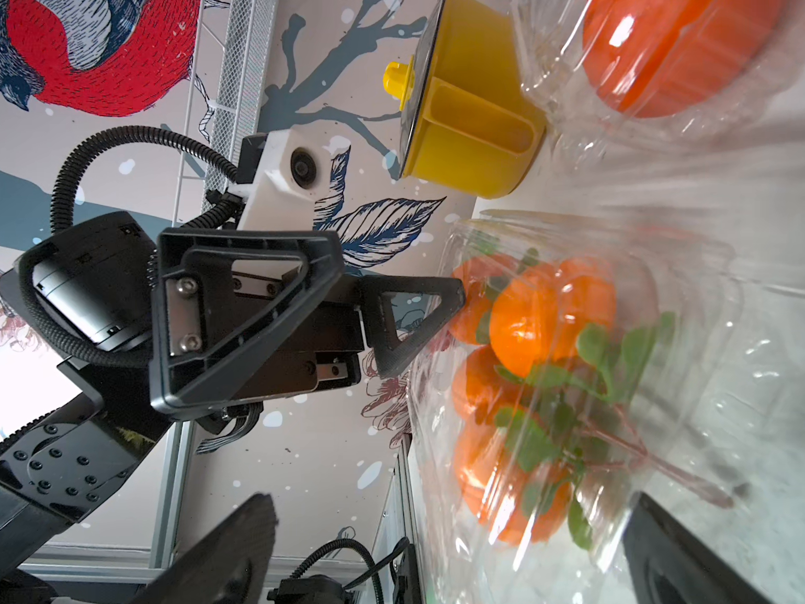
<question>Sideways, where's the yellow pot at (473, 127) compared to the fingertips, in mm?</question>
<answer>18 millimetres to the right</answer>
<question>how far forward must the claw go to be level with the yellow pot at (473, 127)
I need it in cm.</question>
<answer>25.2 centimetres</answer>
